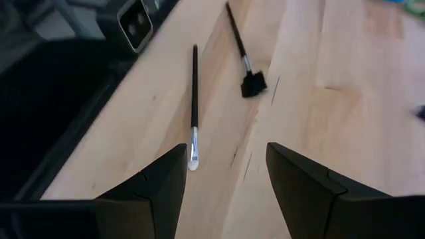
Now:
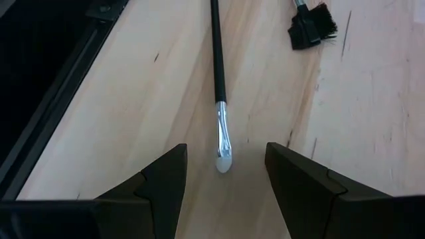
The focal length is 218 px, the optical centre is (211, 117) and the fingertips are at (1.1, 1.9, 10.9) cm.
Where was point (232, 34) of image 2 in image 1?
[205, 87]
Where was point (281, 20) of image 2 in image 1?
[237, 79]
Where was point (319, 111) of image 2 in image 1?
[255, 135]
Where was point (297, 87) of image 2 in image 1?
[243, 120]
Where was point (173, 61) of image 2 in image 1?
[165, 102]
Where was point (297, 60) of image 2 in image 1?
[245, 103]
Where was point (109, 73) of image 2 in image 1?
[121, 107]
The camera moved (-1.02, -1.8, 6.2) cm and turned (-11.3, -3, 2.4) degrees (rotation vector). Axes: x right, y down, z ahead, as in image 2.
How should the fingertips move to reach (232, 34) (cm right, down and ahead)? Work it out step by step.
Same point in image 1: (205, 87)
Lens distortion: small
Corrected for the turn = (205, 87) rotated by (11.3, 3, -2.4) degrees = (214, 41)
Parallax in x = 214 - 232 = -18 px
Pixels from centre = 214 - 211 = 3 px
Depth = (focal length * move right - pixels from centre * move ahead) / parallax = (218 * (-1.02) - 3 * 6.2) / (-18) = (-222.36 - 18.6) / (-18) = -240.96 / (-18) = 13.4 cm
Right of the camera = (x - centre x) * depth / focal length = (232 - 211) * 13.4 / 218 = 1.3 cm
Down from the camera = (y - centre y) * depth / focal length = (34 - 117) * 13.4 / 218 = -5.1 cm
From the fingertips = (right, down, depth) - fingertips = (1.3, -5.1, 13.4) - (1.1, 1.9, 10.9) = (0.2, -7.0, 2.5) cm
Would the fingertips close on that exact spot? no
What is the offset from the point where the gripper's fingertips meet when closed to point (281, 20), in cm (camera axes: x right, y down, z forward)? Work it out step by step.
Same point in image 1: (237, 79)
Lens distortion: small
Corrected for the turn = (237, 79) rotated by (11.3, 3, -2.4) degrees = (248, 31)
Parallax in x = 248 - 281 = -33 px
Pixels from centre = 248 - 211 = 37 px
Depth = (focal length * move right - pixels from centre * move ahead) / parallax = (218 * (-1.02) - 37 * 6.2) / (-33) = (-222.36 - 229.4) / (-33) = -451.76 / (-33) = 13.7 cm
Right of the camera = (x - centre x) * depth / focal length = (281 - 211) * 13.7 / 218 = 4.4 cm
Down from the camera = (y - centre y) * depth / focal length = (20 - 117) * 13.7 / 218 = -6.1 cm
From the fingertips = (right, down, depth) - fingertips = (4.4, -6.1, 13.7) - (1.1, 1.9, 10.9) = (3.3, -8.0, 2.8) cm
Would the fingertips close on that exact spot? no
